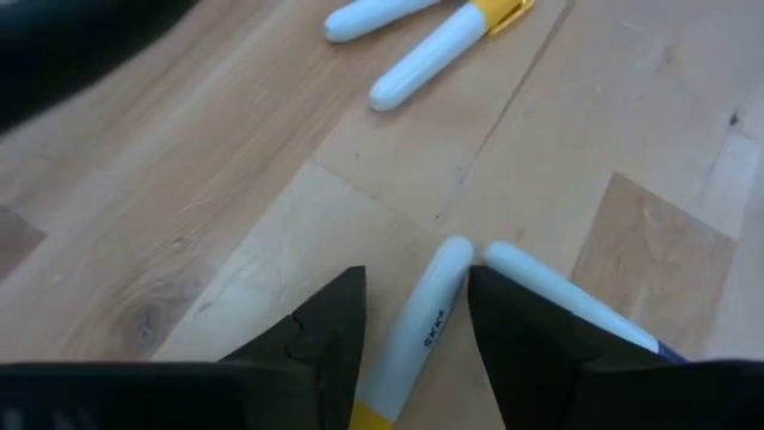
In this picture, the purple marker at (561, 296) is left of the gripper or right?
right
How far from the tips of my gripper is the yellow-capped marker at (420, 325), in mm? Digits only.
24
